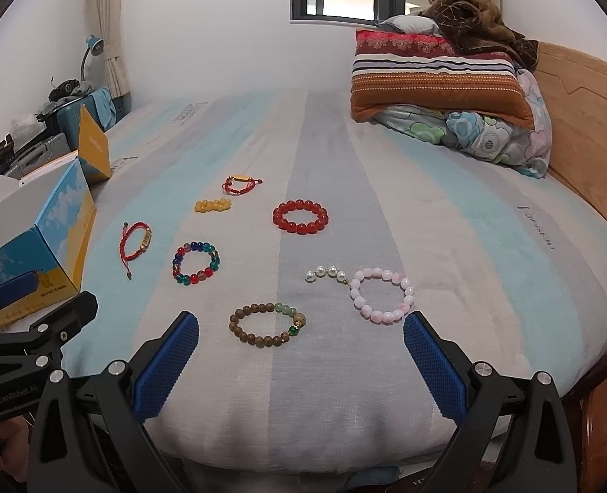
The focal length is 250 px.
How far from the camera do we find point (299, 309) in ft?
0.80

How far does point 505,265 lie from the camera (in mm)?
281

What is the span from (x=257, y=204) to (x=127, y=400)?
0.34m

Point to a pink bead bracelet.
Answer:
[382,299]

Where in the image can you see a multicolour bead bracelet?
(196, 263)

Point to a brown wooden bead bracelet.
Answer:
(268, 325)

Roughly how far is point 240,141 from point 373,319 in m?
0.60

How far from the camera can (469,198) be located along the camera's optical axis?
0.42 meters

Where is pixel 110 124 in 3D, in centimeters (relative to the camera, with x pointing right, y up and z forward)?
(-104.7, 65.6, 94.9)

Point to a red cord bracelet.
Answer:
(135, 243)

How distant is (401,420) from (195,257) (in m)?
0.28

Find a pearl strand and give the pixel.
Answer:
[340,276]

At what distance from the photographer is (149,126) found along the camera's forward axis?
2.785 feet

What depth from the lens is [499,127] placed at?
0.53m

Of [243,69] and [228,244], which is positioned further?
[243,69]

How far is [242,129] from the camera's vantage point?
73.3cm

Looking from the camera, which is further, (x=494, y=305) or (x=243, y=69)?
(x=243, y=69)

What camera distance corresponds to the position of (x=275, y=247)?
0.31m

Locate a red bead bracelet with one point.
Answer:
(300, 217)

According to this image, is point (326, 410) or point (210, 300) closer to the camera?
point (326, 410)

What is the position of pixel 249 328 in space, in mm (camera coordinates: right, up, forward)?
(-51, -77, 227)

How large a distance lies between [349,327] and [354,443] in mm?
110

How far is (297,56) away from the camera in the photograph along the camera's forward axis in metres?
0.98
